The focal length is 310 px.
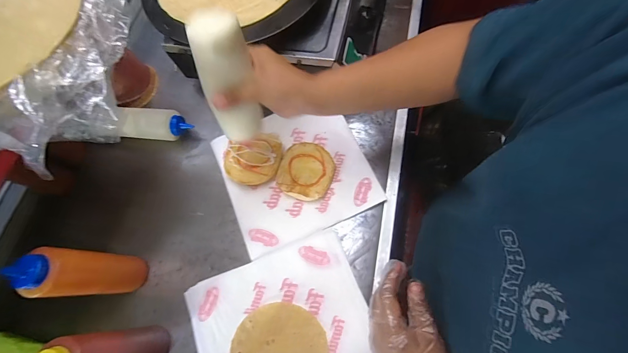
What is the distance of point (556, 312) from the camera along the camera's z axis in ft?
0.715

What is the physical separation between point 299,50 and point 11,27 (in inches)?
14.12

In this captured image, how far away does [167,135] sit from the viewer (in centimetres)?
61.2

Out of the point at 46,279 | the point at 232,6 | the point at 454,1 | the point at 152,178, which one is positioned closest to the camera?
the point at 46,279

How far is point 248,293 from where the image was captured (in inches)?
19.78

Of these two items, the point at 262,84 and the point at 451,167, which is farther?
the point at 451,167

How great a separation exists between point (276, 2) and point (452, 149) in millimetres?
1355

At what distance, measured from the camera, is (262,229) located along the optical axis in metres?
0.537

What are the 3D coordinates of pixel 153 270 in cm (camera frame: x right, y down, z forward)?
(-28.5, 16.8, 54.4)

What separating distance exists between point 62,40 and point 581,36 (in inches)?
18.47

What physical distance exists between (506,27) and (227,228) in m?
0.497

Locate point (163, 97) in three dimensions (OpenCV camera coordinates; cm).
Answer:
(-34.8, -18.3, 71.1)

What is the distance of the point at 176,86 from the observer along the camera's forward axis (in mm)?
694

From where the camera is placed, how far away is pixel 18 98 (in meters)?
0.270

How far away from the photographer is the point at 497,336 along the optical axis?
260 millimetres

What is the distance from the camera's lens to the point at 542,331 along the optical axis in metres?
0.222

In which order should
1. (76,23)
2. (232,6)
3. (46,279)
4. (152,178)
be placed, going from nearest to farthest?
(76,23) < (46,279) < (232,6) < (152,178)

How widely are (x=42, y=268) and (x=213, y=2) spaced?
0.484m

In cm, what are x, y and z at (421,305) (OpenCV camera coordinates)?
(12.5, 15.0, 35.7)

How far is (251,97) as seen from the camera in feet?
1.346

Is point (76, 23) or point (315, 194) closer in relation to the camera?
point (76, 23)

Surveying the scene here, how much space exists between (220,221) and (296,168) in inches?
6.68

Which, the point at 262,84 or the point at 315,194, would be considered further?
the point at 315,194
